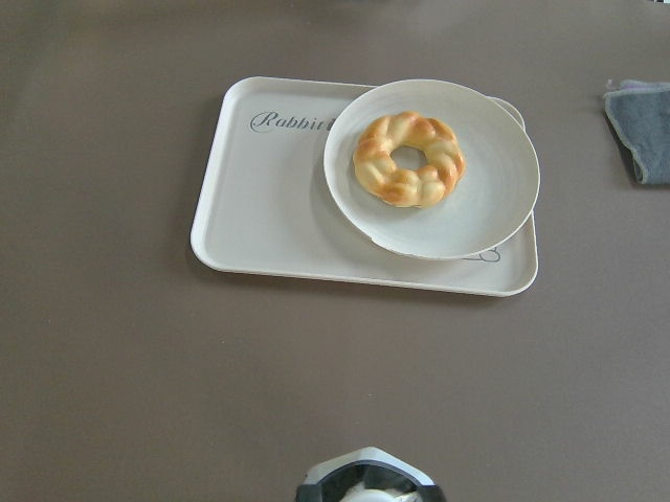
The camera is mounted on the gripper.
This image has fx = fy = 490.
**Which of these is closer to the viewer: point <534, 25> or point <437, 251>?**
Looks like point <437, 251>.

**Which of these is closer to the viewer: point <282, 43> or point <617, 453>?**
Looks like point <617, 453>.

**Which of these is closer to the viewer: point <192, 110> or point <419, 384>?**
Looks like point <419, 384>.

